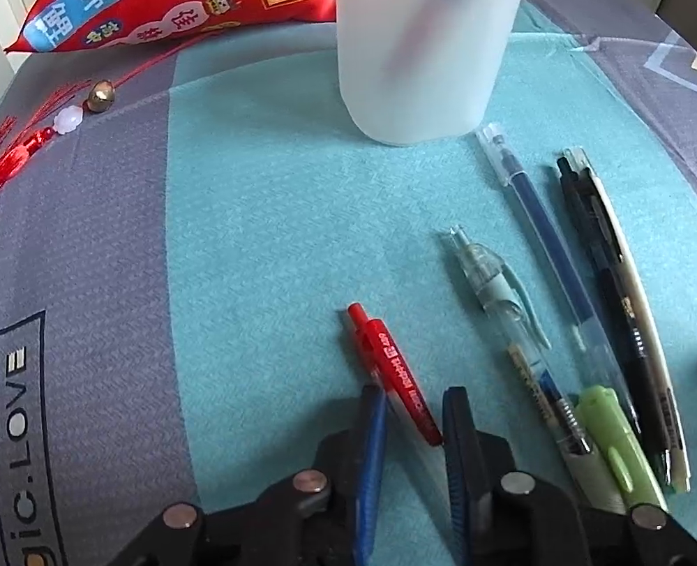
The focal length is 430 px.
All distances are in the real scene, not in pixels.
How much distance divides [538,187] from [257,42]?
180 mm

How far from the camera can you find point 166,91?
205 mm

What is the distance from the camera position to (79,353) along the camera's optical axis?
0.139 meters

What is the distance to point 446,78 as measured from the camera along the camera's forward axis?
0.148 metres

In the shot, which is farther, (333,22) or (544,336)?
(333,22)

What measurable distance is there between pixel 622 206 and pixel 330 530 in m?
0.174

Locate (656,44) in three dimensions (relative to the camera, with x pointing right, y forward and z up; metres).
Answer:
(0.230, 0.231, 0.193)

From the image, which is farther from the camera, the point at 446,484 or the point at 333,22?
the point at 333,22

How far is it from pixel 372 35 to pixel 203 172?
90 mm

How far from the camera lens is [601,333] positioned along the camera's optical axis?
0.431 feet

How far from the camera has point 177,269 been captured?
0.505 ft

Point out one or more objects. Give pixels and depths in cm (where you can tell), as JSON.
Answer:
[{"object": "frosted cup", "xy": [425, 47], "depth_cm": 13.4}, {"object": "clear pen", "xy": [495, 284]}, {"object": "red pen", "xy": [397, 375], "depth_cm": 12.8}, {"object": "white pen", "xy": [634, 284], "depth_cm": 13.4}, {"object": "black pen", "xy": [599, 256], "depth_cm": 14.3}, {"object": "blue pen", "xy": [536, 214], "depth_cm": 15.4}]

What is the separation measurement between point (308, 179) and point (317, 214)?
1.8cm

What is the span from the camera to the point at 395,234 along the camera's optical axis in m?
0.157

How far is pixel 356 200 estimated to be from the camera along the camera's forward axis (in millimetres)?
165

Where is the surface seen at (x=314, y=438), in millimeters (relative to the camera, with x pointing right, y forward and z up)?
(-11, 124, -47)

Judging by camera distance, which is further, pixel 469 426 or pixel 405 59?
pixel 405 59

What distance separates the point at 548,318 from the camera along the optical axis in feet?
0.453
